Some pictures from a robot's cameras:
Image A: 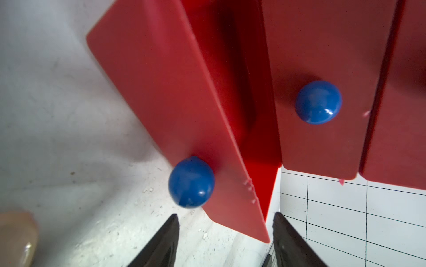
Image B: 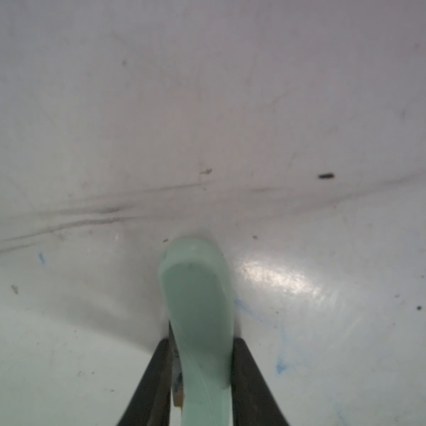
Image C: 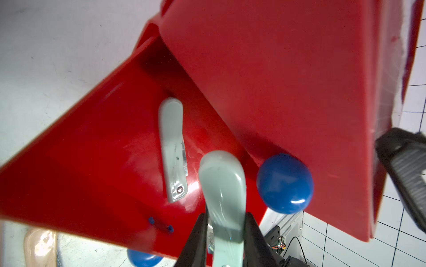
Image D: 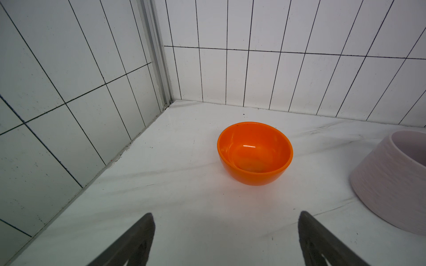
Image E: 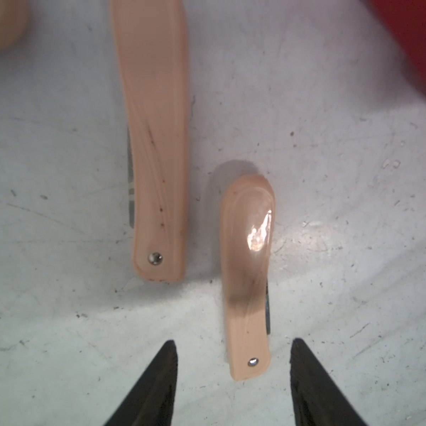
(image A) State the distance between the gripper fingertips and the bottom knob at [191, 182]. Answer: 2.9 cm
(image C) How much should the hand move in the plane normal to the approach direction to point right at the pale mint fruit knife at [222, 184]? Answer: right: 0.2 cm, then up: 3.0 cm
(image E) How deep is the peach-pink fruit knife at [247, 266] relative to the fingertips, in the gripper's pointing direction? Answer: 1.8 cm
